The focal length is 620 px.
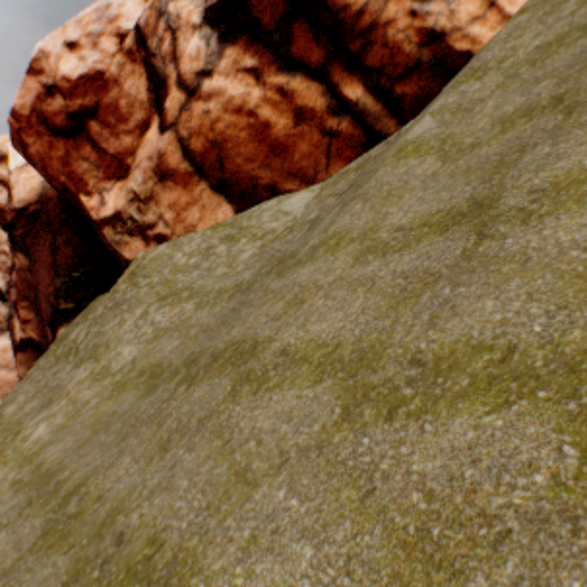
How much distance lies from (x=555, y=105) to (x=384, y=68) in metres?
11.3

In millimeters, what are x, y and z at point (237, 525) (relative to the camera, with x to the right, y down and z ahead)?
(-518, 2206, 6351)

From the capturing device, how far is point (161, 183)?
2481cm

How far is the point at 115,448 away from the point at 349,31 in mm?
15455

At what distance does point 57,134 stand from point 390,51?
16389 mm

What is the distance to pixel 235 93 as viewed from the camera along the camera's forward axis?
22.7m

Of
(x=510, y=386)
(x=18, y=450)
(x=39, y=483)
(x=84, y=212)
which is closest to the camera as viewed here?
(x=510, y=386)

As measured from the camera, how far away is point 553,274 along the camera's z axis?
20.6 feet

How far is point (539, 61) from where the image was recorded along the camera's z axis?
12831 millimetres

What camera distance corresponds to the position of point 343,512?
544 cm

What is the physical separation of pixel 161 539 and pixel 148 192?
19.7 m

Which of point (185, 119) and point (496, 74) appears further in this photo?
point (185, 119)

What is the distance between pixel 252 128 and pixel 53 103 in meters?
10.8

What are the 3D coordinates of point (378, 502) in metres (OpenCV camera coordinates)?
(0.72, 1.68, 5.25)

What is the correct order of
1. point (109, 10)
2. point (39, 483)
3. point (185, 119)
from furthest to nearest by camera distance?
point (109, 10) > point (185, 119) > point (39, 483)

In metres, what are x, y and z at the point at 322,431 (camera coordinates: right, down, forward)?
(0.33, 1.43, 6.82)

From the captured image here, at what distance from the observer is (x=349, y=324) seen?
8.79 metres

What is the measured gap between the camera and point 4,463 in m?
17.9

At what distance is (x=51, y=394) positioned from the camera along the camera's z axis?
21283mm

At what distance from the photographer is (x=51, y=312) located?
34.1 meters

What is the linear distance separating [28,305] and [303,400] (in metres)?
33.8

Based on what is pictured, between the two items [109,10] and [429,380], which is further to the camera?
[109,10]

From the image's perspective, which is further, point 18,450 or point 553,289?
point 18,450
